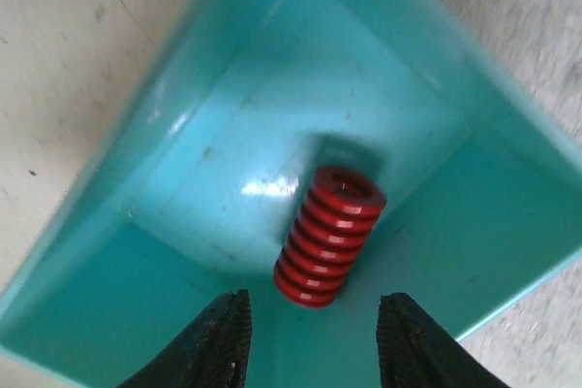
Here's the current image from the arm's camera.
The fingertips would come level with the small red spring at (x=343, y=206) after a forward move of 4.6 centimeters.
